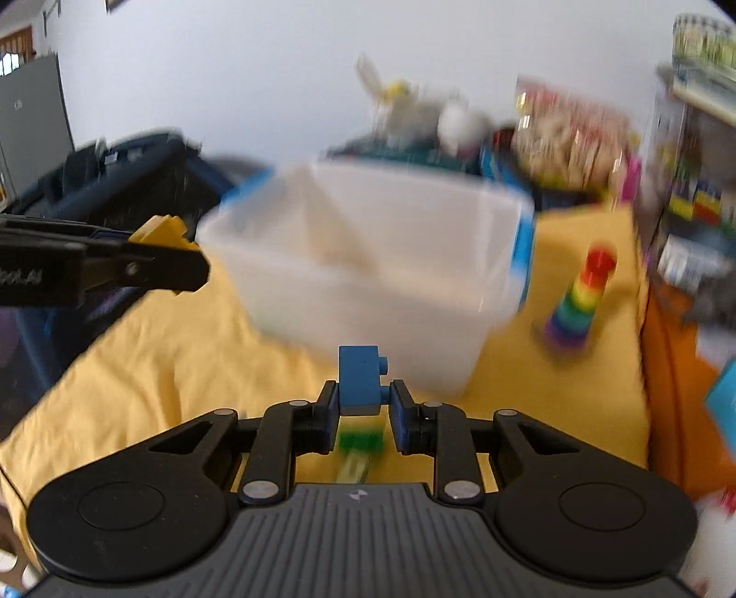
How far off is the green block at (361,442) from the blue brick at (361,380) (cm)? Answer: That's roughly 14.0 centimetres.
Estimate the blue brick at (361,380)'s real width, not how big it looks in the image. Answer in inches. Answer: Around 0.6 inches across.
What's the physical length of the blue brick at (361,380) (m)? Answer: I'd guess 0.028 metres.
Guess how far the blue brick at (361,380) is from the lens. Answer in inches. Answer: 5.2 inches, roughly.
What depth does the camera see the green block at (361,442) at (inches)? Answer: Maybe 9.9 inches.
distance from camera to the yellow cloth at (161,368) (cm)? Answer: Depth: 31.5 centimetres.
